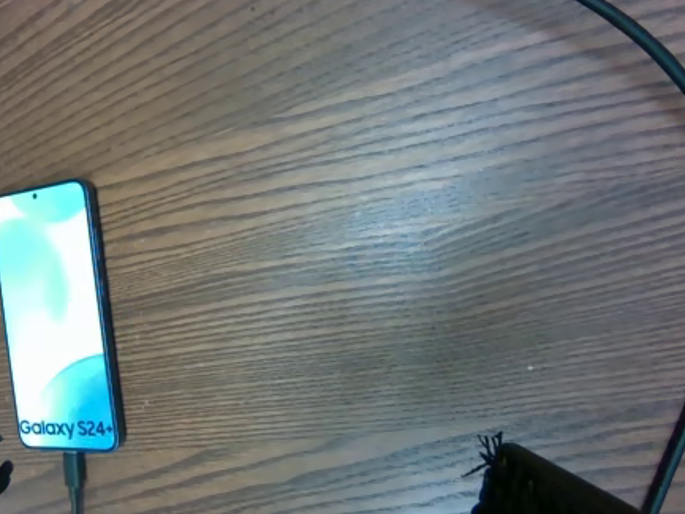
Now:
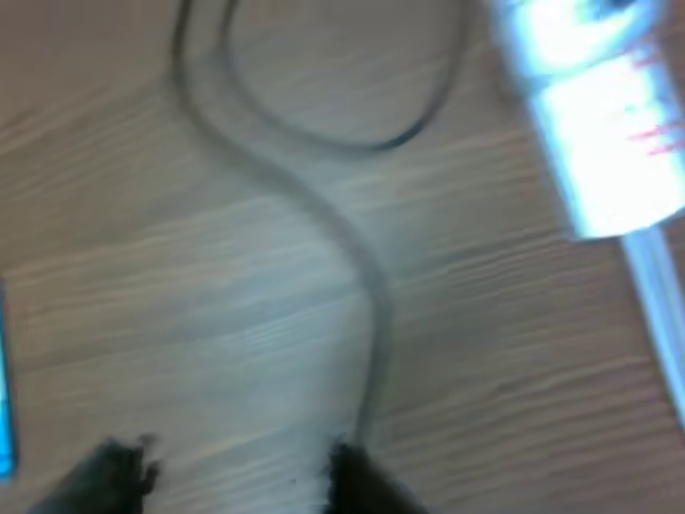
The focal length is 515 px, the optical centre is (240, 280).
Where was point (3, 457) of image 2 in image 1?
[107, 428]
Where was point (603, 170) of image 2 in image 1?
out of view
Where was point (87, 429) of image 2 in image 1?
[214, 398]
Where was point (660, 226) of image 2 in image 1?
out of view
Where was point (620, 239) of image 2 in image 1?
out of view
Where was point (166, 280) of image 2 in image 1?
[335, 184]
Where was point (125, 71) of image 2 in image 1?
out of view
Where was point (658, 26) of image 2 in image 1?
out of view
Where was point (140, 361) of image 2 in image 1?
[291, 306]
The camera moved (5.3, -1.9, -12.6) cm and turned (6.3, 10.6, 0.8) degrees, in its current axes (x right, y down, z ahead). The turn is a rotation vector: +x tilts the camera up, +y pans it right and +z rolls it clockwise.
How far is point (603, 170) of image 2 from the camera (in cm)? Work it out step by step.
Match in image 1: out of view, so can't triangulate
Depth by eye ≈ 30.9 cm
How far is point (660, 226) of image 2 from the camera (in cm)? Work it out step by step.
Match in image 1: out of view, so can't triangulate
Depth by eye ≈ 32.4 cm
